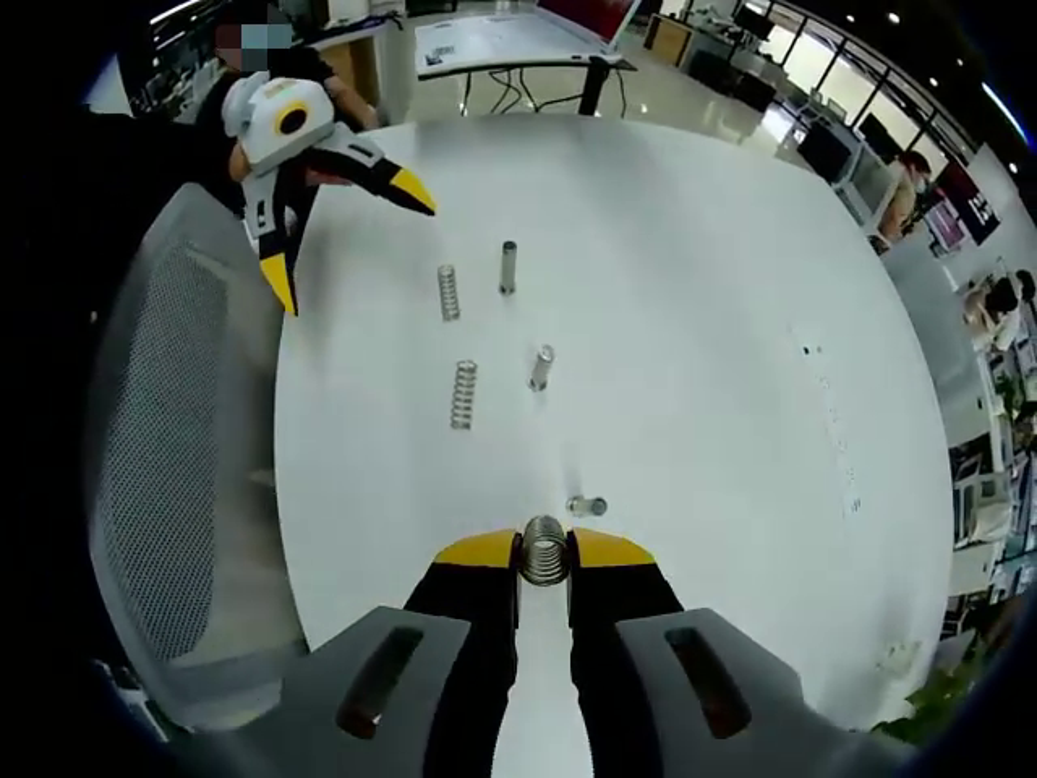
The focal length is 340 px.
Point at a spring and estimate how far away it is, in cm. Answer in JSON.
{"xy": [465, 368], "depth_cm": 27.1}
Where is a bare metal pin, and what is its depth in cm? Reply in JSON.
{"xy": [545, 357], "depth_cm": 22.5}
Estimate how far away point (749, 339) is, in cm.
32.4
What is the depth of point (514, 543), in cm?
10.2
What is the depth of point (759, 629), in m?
0.212
